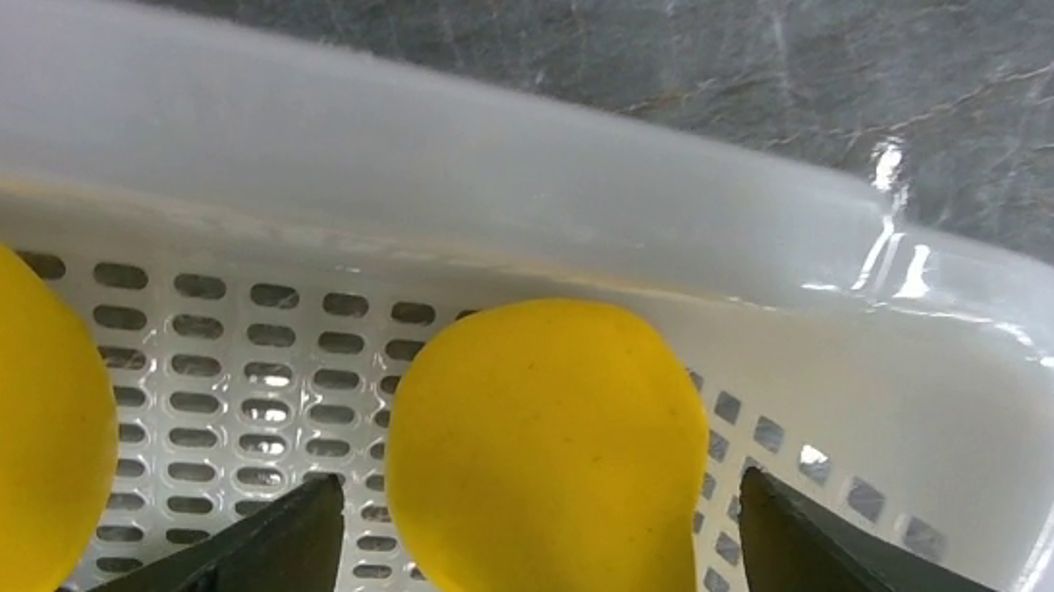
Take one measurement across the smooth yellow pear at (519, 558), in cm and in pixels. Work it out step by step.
Actual size ≈ 5.8 cm
Opposite edges: (413, 558), (695, 559)
Apparent size = √((695 − 413)² + (559 − 558)²) = 282 px
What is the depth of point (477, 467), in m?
0.14
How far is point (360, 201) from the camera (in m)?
0.07
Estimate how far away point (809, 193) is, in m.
0.08
